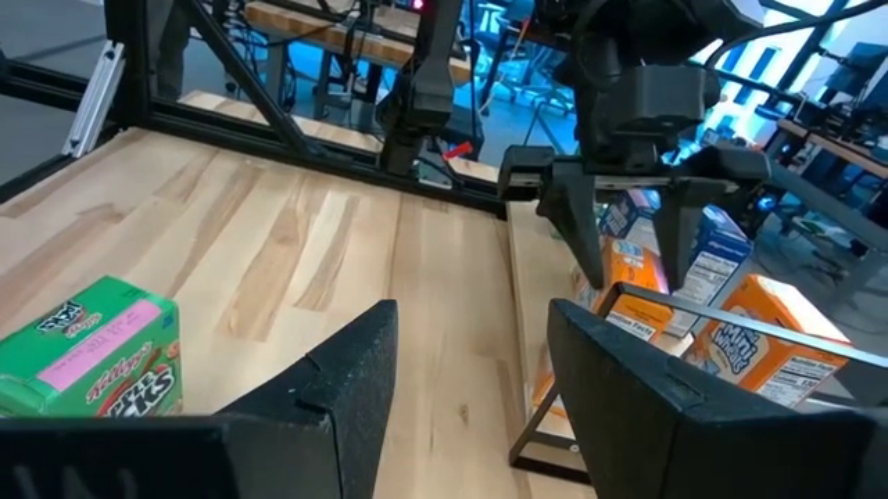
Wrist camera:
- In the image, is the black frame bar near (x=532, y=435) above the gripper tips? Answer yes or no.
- no
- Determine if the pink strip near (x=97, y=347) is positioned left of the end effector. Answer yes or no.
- yes
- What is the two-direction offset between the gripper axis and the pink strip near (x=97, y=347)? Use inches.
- 6.3 in to the left, 2.1 in down
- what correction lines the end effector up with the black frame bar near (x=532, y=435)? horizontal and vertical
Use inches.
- 2.2 in to the right, 7.4 in down
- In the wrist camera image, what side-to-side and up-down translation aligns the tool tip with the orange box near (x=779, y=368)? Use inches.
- 8.7 in to the right, 5.1 in down
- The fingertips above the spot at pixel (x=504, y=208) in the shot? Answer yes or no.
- no
